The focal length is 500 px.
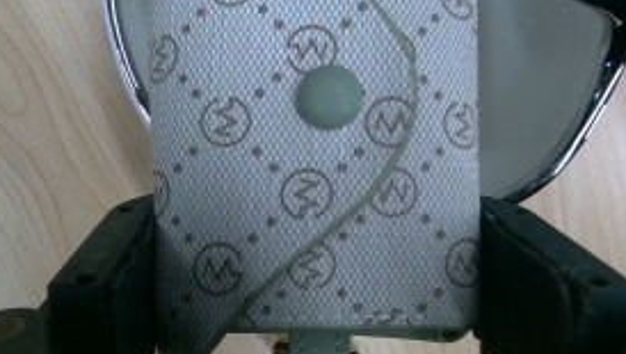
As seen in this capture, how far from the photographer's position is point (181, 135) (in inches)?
3.00

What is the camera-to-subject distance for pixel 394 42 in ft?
0.262

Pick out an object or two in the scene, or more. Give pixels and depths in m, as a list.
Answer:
- grey patterned key pouch (314, 138): 0.077 m
- chrome-rimmed dish (606, 94): 0.125 m

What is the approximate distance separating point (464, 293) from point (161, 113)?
2.21 inches

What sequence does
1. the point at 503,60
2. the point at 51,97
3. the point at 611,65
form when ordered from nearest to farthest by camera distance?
1. the point at 611,65
2. the point at 503,60
3. the point at 51,97

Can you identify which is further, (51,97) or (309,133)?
(51,97)

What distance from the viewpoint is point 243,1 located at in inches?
3.05

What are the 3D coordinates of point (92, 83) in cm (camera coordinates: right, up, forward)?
(-8.4, 3.6, 18.3)

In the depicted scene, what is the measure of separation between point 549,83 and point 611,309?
0.082m

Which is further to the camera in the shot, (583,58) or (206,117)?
(583,58)

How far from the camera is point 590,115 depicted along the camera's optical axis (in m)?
0.126

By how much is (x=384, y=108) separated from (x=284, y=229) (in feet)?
0.080

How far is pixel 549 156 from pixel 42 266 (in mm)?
181

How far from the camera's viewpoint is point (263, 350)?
22.7 centimetres

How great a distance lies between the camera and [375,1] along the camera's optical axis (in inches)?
3.15

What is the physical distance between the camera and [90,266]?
0.215 ft

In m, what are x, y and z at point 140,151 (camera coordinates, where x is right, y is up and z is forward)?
(-0.069, 0.010, 0.193)

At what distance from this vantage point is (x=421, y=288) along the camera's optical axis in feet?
0.258
